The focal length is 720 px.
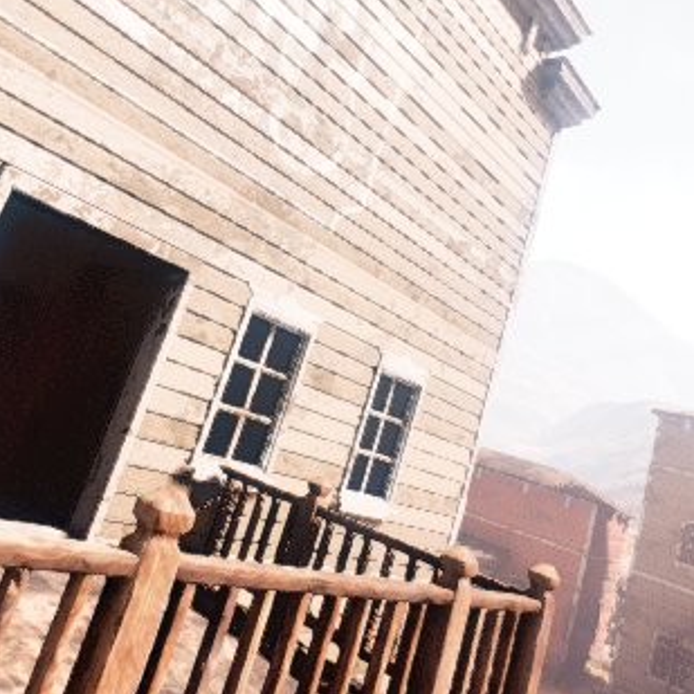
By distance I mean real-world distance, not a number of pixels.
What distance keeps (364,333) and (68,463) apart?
10.2ft

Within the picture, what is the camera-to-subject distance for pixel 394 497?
8.48 metres

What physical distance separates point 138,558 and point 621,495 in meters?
78.0

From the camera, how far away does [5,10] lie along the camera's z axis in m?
4.54

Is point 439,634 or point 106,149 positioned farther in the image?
point 106,149

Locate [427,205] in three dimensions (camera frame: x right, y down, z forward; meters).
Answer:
(0.95, -1.69, 8.23)

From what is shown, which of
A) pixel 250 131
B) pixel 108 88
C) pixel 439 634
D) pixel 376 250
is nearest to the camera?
pixel 439 634

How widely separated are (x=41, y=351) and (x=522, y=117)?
6688 mm

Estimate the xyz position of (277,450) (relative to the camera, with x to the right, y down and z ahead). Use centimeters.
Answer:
(-65, 91, 702)

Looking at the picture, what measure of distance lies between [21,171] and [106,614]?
344 cm

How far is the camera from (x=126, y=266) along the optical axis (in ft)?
21.9

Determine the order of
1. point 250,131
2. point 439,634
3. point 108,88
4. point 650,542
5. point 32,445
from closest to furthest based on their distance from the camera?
point 439,634 → point 108,88 → point 250,131 → point 32,445 → point 650,542

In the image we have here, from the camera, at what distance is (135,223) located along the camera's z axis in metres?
5.53

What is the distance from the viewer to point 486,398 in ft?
31.8

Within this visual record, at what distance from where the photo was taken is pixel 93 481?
577 centimetres

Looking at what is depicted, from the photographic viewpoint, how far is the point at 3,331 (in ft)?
26.1

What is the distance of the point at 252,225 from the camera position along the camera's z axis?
20.9 feet

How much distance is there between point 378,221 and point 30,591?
4647mm

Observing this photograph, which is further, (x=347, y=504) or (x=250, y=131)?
(x=347, y=504)

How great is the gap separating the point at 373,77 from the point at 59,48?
11.2 ft

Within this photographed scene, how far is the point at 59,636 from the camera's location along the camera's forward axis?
221 centimetres

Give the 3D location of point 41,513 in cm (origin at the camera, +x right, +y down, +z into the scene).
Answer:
(-258, 134, 642)
